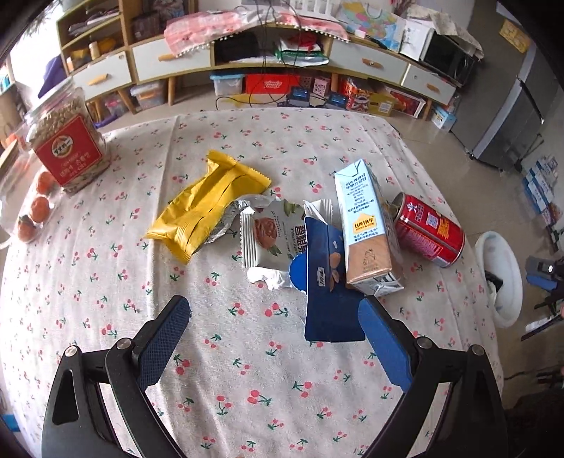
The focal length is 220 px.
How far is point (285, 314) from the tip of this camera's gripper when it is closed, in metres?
0.05

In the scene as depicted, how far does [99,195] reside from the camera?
206mm

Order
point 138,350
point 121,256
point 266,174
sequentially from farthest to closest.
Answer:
point 266,174 → point 121,256 → point 138,350

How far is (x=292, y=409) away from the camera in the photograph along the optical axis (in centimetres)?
13.2

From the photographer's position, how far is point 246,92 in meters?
0.93

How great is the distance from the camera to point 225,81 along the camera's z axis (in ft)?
2.85

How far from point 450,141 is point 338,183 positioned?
5.353 feet

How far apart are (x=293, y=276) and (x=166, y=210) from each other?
13.9 cm

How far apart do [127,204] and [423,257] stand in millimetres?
345

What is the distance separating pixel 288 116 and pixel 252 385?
1.152 ft

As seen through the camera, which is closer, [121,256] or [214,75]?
[121,256]

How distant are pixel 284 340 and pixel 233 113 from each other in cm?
32.3

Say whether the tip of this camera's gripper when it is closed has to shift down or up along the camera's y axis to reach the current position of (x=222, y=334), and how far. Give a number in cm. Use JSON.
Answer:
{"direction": "down", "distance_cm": 4.4}

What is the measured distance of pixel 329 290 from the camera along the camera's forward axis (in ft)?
0.45

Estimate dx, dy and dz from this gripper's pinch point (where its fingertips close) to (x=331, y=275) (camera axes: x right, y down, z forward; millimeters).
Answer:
(39, -9, 13)

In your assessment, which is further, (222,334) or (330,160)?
(330,160)

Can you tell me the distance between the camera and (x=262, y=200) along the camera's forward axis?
0.20m

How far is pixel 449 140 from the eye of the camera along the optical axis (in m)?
1.09

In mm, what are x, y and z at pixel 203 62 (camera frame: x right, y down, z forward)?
(-329, -806, 707)

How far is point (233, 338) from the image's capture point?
6.25 inches

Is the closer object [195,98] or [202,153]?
[202,153]

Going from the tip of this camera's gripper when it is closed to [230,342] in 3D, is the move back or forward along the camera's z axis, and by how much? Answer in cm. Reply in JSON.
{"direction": "forward", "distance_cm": 2.6}

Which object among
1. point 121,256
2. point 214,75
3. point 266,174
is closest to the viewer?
point 121,256

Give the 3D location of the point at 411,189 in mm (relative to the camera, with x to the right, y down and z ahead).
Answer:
(191, -69, 257)

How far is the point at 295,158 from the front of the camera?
25.7 cm

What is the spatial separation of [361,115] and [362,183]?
0.26 meters

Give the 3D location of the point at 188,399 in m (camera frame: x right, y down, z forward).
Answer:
(-0.069, 0.129, 0.126)
